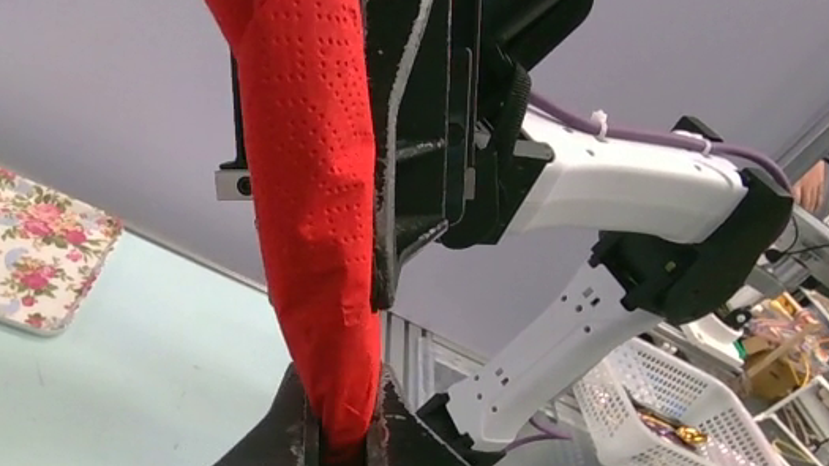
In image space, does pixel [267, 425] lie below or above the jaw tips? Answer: below
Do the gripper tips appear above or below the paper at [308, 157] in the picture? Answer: below
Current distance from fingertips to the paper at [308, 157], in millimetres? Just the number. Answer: 72
